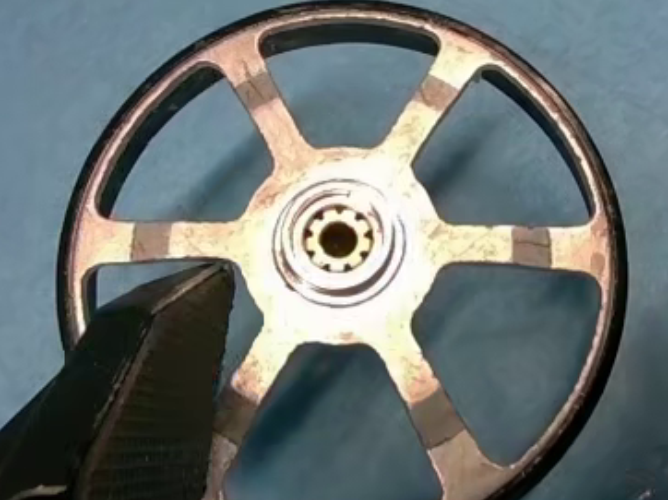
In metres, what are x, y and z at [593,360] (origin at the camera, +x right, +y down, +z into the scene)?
(0.039, 0.017, 0.110)

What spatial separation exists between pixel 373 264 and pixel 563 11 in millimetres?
87

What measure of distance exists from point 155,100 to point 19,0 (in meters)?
0.12

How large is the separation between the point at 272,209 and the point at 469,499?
0.168 ft

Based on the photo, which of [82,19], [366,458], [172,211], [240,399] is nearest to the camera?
[240,399]

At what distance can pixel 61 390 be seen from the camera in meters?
0.07

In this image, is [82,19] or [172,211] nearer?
[172,211]

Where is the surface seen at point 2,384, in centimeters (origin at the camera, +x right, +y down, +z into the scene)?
(-6.9, 2.8, 16.2)

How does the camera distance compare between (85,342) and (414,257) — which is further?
(414,257)

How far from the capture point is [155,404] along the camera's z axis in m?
0.08

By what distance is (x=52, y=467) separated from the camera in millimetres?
66

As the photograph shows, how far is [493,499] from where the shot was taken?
0.351 ft

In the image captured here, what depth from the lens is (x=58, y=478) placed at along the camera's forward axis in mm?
65

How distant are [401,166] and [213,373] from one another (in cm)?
4.2

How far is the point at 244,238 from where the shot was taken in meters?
0.11

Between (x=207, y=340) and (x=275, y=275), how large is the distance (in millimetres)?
19

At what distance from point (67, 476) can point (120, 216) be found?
0.366ft

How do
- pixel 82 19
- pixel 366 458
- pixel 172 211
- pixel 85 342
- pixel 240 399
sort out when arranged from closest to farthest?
pixel 85 342 < pixel 240 399 < pixel 366 458 < pixel 172 211 < pixel 82 19

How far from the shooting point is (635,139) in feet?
0.45

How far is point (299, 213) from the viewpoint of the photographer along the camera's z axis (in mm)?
112

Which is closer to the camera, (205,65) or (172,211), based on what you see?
(205,65)

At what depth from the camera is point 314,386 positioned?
5.34 inches

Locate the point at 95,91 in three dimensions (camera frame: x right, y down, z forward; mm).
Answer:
(-62, -41, 191)
